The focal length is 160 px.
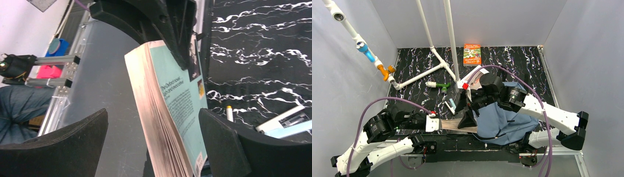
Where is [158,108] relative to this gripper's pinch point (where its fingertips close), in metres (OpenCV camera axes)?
(0.011, 0.000, 0.011)

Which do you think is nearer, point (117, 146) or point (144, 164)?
point (144, 164)

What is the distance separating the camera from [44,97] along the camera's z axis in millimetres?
781

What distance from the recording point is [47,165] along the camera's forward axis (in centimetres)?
6.4

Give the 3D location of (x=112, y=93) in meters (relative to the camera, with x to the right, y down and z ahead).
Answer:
(-0.154, 0.010, 0.561)

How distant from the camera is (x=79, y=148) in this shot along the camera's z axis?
92mm

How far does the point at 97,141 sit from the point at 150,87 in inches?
2.73

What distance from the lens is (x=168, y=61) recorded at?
0.587ft

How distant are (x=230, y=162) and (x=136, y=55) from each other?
121 mm

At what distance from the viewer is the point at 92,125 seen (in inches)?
4.29

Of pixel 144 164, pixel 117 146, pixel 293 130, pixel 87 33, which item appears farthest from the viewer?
pixel 87 33

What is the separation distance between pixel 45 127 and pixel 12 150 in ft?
2.294

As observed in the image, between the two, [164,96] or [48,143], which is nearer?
[48,143]

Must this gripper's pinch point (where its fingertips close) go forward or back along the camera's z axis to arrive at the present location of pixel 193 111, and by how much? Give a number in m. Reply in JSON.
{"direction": "forward", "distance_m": 0.069}

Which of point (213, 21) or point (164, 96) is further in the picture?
point (213, 21)

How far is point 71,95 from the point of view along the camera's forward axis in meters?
0.632

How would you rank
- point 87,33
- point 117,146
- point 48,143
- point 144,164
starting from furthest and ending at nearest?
point 87,33, point 117,146, point 144,164, point 48,143

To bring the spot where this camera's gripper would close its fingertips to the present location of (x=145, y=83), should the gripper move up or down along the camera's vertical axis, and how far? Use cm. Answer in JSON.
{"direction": "up", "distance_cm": 2.5}

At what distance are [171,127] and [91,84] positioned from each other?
0.525 meters

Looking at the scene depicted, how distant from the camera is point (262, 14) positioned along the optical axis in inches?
18.35

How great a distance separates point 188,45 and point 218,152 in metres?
0.137

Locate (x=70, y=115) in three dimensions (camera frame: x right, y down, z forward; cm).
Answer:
(-32.3, 9.6, 59.7)

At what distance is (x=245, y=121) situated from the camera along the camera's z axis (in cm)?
38.7

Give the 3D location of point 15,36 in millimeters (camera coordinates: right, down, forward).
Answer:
(-1548, -591, 1737)

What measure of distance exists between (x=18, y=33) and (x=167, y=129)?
231.3 centimetres

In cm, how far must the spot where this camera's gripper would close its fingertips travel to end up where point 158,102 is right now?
1.6

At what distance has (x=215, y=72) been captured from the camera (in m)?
0.457
